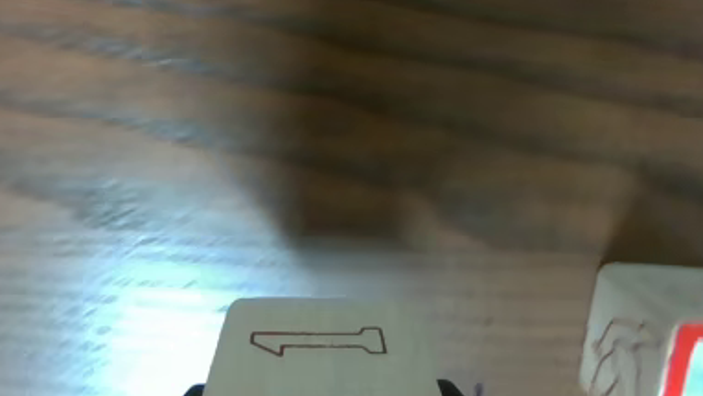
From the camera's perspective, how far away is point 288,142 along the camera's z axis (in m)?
0.129

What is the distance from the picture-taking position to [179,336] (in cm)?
13.7

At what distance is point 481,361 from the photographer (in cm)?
14.3

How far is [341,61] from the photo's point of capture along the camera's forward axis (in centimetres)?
12.6

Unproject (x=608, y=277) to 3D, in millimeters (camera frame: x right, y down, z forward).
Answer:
(57, 18, 136)

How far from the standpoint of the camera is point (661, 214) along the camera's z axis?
0.451 feet

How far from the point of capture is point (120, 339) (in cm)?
13.7

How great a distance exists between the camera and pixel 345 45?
0.125 metres

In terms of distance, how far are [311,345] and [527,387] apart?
79mm

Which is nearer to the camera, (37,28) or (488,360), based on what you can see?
(37,28)

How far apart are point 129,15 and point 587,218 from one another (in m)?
0.108

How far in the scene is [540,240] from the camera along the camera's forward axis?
137 millimetres

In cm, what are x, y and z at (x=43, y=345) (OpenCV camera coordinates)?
(-7.3, 3.5, 13.6)

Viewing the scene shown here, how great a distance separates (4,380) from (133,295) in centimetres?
4.0

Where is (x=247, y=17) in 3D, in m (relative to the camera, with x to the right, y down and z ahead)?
(-0.022, -0.037, 0.123)

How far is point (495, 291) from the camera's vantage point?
0.139 m

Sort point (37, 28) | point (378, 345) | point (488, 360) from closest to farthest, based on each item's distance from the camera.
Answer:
point (378, 345), point (37, 28), point (488, 360)

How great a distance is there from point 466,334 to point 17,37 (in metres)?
0.119

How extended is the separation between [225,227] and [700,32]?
0.358 feet

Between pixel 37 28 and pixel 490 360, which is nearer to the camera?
pixel 37 28

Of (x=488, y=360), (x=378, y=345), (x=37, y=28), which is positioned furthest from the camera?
(x=488, y=360)

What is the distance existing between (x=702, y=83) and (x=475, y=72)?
0.160ft
